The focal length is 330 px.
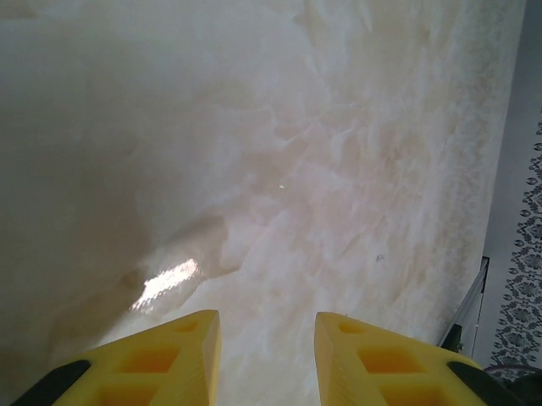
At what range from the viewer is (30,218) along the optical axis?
2.93 inches

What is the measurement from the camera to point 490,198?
0.532 m

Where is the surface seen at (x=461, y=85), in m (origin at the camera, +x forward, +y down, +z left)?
(0.303, -0.110, -0.180)

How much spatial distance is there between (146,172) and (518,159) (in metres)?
0.679

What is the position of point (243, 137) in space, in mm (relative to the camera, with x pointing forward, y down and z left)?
(118, -24, 8)

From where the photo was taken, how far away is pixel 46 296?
80mm

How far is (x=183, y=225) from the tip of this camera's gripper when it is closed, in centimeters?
4.0

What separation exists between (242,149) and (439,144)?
234mm

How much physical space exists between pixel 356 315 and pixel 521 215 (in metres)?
0.552

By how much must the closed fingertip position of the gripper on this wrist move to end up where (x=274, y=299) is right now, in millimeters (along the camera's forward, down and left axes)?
(55, 8, -3)

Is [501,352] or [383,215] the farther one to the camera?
[501,352]

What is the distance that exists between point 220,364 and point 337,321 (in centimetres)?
6.8

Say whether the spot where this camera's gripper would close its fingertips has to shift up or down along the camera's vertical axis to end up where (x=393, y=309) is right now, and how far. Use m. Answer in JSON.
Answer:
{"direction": "down", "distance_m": 0.052}

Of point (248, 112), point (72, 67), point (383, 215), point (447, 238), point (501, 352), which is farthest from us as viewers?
point (501, 352)

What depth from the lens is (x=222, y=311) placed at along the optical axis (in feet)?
0.412

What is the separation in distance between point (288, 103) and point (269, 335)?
0.102 metres

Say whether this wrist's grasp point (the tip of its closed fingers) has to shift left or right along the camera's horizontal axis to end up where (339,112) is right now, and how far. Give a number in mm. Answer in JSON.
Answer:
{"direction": "right", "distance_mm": 34}

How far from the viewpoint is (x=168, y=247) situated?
0.337 ft

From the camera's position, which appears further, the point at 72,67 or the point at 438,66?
the point at 438,66

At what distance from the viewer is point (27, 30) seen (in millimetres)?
68

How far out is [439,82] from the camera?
256 millimetres

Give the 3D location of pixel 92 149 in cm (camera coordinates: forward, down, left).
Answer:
(8.1, -1.4, 4.2)

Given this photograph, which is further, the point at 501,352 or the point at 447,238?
the point at 501,352

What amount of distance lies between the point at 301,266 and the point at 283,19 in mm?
106

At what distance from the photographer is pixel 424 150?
260mm

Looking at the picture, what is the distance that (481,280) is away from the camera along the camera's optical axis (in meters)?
0.626

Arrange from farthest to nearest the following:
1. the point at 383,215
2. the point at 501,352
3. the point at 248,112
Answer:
the point at 501,352 > the point at 383,215 > the point at 248,112
